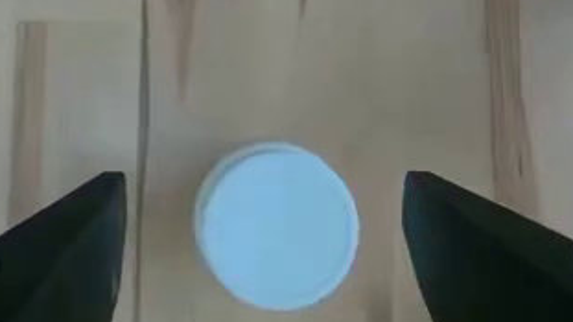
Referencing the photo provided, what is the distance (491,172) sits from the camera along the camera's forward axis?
8.49 inches

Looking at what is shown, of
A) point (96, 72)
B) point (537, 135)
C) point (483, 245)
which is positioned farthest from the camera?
point (537, 135)

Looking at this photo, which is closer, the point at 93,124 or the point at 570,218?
the point at 93,124

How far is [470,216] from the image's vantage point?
0.292 ft

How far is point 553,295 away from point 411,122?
0.143 meters

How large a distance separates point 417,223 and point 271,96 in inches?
4.23

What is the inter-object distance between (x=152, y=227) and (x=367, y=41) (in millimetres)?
97

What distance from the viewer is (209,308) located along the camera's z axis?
0.662 feet

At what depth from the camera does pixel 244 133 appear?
0.202m

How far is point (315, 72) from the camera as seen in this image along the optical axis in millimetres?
206

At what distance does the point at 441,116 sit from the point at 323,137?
42 mm

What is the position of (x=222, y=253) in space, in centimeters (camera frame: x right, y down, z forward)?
(-1.3, 1.8, 12.3)

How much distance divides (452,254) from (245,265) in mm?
45

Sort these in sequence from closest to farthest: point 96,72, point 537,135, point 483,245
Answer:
1. point 483,245
2. point 96,72
3. point 537,135

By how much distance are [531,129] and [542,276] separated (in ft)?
0.510

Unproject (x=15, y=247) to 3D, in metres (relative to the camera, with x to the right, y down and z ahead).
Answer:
(-0.034, 0.011, 0.073)

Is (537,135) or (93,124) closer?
(93,124)

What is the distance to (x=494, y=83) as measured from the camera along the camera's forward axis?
0.706 feet

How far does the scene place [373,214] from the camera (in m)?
0.208

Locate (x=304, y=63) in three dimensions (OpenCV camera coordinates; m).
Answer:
(0.006, -0.034, 0.206)

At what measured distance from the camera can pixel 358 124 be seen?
0.684 feet

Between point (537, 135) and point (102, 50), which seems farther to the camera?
point (537, 135)

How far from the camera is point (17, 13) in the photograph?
0.193 metres
